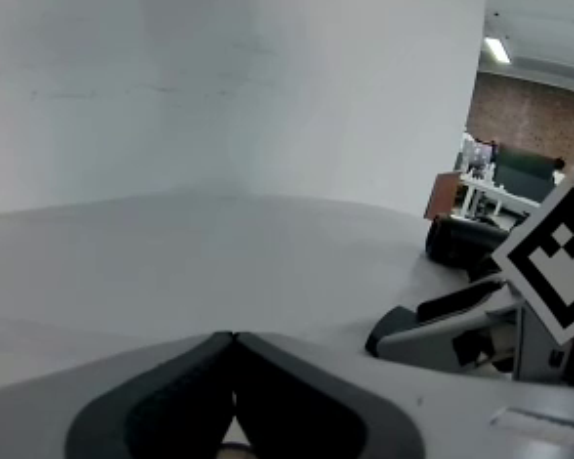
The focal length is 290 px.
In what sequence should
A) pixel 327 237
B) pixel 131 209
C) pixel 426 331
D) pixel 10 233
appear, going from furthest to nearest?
1. pixel 327 237
2. pixel 131 209
3. pixel 10 233
4. pixel 426 331

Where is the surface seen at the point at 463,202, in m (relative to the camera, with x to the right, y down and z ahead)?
(1.993, -0.271, 3.170)

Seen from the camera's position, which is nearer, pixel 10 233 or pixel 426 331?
pixel 426 331

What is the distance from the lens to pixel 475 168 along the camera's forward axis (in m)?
3.047

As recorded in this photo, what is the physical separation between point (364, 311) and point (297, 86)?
0.453 metres

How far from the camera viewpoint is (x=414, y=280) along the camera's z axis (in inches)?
15.16

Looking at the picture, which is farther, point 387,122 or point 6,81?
point 387,122

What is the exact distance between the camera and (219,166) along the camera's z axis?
51.6cm

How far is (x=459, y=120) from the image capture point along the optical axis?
1332 millimetres

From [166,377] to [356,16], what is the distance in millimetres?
769

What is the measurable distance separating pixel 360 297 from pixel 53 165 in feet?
1.411

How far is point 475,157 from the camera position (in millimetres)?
3029

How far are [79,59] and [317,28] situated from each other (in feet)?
1.510

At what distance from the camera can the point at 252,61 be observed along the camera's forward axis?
0.465 m

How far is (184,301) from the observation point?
0.861 ft

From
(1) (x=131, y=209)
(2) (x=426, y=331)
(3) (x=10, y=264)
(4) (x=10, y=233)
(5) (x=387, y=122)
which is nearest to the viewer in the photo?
(2) (x=426, y=331)

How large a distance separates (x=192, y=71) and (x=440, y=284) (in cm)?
47.3

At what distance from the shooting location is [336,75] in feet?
2.043

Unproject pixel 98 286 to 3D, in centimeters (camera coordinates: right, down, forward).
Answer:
(-17.8, 5.9, 24.6)

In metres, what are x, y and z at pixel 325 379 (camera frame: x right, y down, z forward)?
(0.011, 0.041, 0.079)

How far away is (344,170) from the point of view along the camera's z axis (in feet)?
2.608

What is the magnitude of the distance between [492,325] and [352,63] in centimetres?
65.4

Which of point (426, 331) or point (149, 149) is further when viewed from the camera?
point (149, 149)
